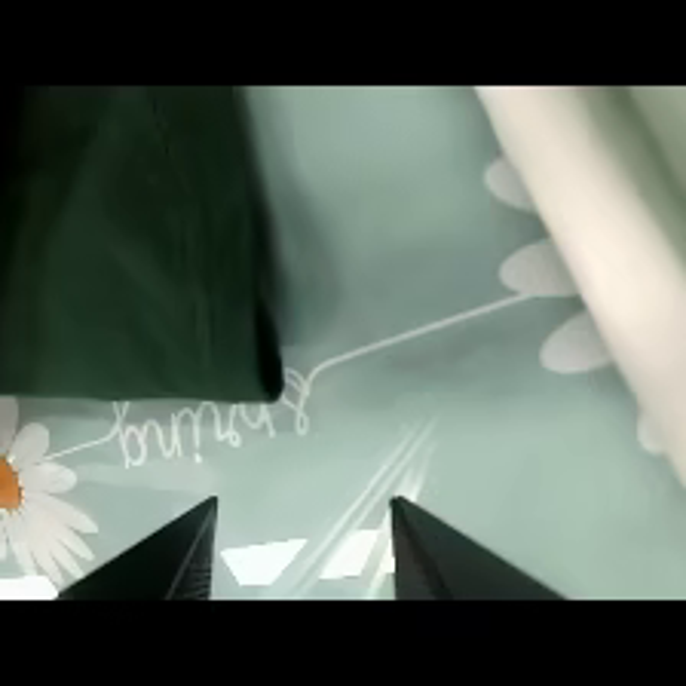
How far back from the lens is the point at <565, 454>?

Roughly 18.0cm

Give me the direct distance from the point at <476, 271> to the point at <222, 274>.

Roughly 7.6cm

What depth does the camera see the point at <629, 169> at?

Roughly 13.6cm

Let me know the depth of the point at <436, 552>.

Roughly 15.5cm

What is the distance between the camera and the point at <176, 108>?

Roughly 19.6cm

What's the distance to the point at <222, 274> from the camera position?

Roughly 21.0cm

Find the distance between the point at <369, 163> and the camera.

Roughly 17.8cm

Give the depth of the point at <476, 271> relative to the camera.

Roughly 17.6cm

